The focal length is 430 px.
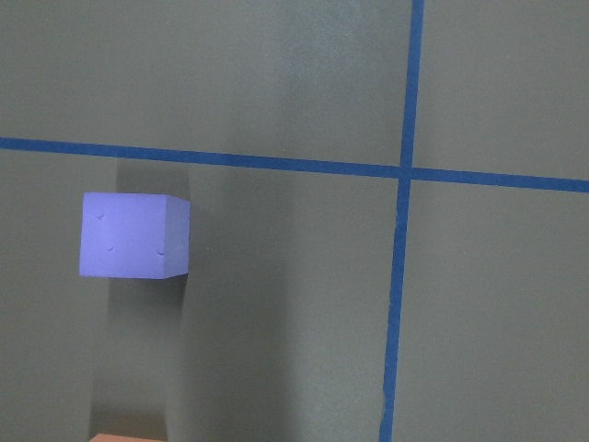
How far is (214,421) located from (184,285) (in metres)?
0.115

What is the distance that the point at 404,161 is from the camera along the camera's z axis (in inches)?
14.00

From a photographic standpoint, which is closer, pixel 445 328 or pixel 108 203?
pixel 108 203

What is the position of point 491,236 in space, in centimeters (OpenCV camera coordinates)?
(16.3, 1.3, 35.1)

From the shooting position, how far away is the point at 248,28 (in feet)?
1.204

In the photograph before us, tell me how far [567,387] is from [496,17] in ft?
1.018

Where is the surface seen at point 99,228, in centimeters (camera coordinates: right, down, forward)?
(-13.8, 0.6, 30.4)

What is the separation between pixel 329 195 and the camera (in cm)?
35.8

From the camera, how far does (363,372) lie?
35.0cm

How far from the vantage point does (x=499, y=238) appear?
1.149 ft

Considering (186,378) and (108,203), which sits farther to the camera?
(186,378)

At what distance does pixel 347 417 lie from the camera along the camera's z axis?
0.349 meters

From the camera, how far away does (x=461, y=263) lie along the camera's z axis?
0.351 metres

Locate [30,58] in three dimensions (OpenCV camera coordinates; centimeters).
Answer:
(-23.2, -14.3, 37.6)

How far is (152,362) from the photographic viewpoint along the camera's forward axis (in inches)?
14.09

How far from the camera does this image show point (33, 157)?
1.220 ft

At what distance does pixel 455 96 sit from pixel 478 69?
30 millimetres

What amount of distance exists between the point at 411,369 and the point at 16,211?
36.3 cm

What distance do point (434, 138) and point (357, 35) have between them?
0.109 metres

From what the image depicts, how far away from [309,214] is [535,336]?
0.684 feet
